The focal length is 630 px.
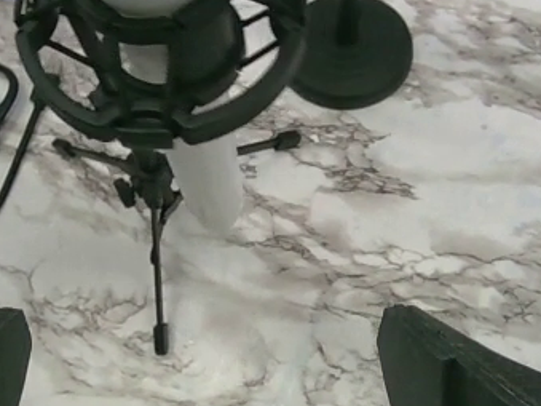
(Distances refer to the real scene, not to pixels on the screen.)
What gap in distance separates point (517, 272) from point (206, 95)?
1.047 feet

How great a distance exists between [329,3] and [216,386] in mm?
327

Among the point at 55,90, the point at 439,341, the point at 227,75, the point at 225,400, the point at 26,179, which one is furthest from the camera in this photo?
the point at 26,179

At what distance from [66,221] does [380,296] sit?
248mm

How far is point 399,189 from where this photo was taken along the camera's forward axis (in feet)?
1.583

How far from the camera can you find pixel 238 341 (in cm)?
43.8

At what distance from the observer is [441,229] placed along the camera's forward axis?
18.37 inches

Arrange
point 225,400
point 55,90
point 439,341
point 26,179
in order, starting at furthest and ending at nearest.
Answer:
1. point 26,179
2. point 225,400
3. point 55,90
4. point 439,341

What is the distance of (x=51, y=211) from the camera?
19.33 inches

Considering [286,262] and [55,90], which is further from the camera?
[286,262]

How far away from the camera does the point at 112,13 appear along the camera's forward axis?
0.183m

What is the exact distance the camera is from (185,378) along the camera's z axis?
1.407 feet

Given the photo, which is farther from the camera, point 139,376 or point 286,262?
point 286,262

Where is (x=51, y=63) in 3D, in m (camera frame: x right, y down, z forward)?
(-0.195, -0.124, 0.552)

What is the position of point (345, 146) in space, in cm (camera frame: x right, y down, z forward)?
(5.8, -4.4, 50.1)

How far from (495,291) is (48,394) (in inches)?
12.73

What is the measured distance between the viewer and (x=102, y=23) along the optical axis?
0.183 m

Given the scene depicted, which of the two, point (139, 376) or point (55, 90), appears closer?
point (55, 90)

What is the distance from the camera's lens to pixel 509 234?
1.517ft

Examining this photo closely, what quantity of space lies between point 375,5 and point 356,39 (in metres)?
0.041

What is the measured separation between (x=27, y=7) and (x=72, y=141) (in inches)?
12.79

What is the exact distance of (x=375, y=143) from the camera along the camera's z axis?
500mm

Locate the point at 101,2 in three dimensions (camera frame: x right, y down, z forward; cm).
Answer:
(-5.0, -5.9, 18.5)
